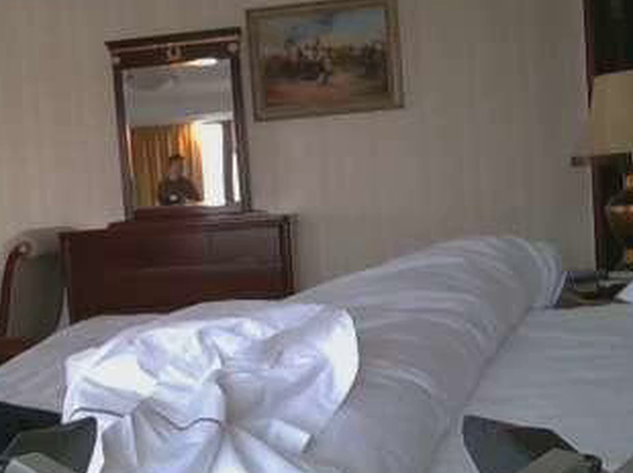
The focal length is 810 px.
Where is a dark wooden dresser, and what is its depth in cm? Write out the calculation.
Pixel: (156, 264)
Edges: (66, 272), (291, 247)
Apparent span = sqrt((291 - 66)^2 + (272 - 247)^2) = 226 px
Physical span ≈ 114.2 cm
Distance = focal length * physical span / apparent span = 810 * 114.2 / 226 = 409.3 cm
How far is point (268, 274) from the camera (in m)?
3.928
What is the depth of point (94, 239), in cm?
403.2
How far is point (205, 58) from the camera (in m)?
4.310
